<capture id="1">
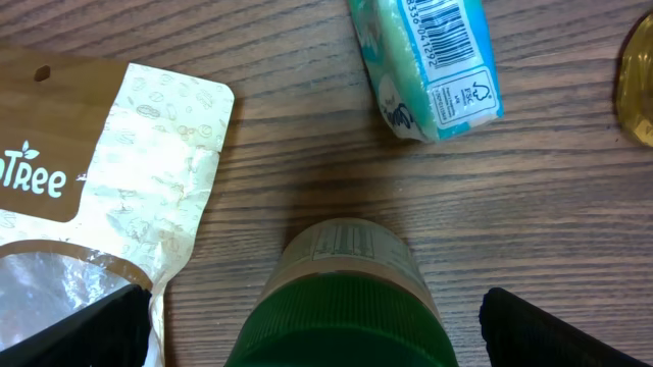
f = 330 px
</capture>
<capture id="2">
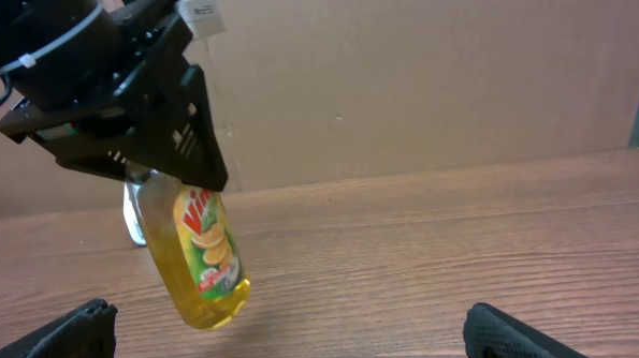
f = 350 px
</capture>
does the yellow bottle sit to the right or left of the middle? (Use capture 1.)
Right.
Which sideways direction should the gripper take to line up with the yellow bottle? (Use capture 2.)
Left.
